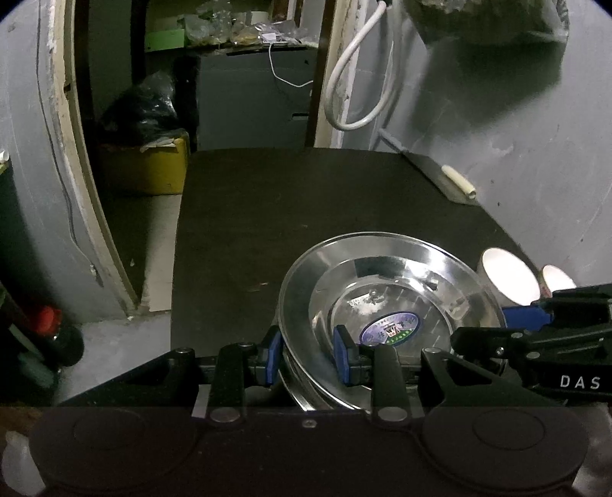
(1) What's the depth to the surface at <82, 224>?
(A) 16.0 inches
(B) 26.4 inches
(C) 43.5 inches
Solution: B
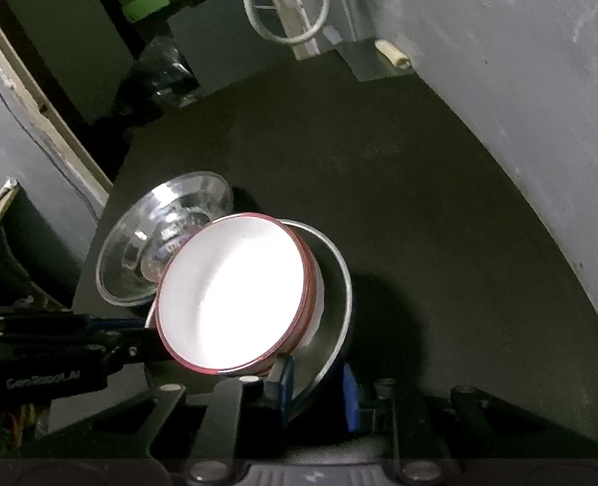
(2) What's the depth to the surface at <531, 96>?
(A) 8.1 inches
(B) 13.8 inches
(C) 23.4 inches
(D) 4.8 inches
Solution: A
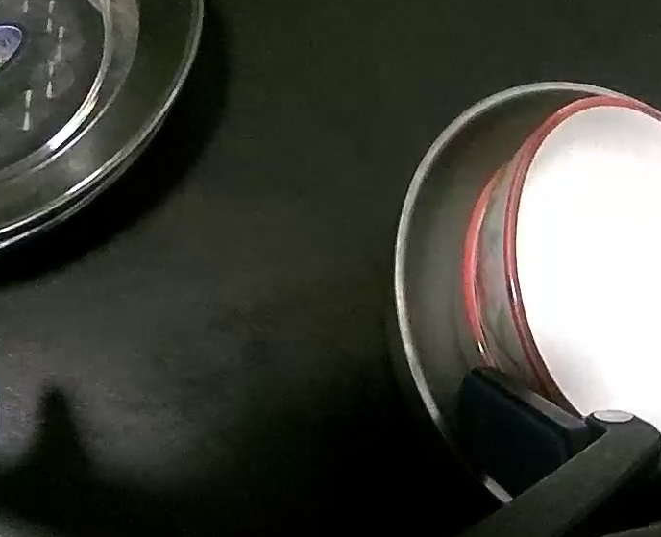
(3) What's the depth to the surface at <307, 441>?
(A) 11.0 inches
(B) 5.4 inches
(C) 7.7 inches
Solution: C
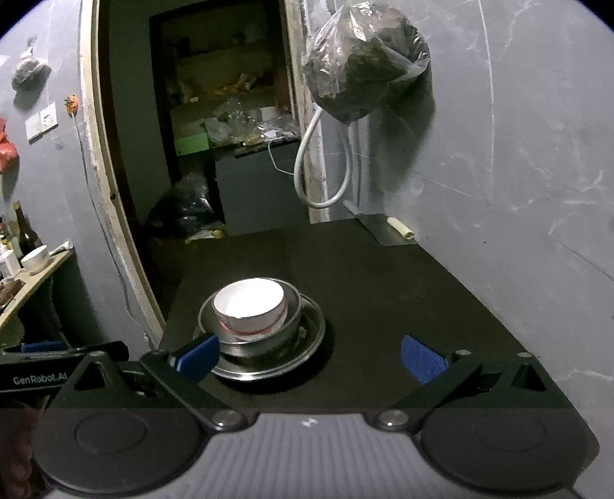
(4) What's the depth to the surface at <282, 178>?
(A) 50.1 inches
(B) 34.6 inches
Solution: A
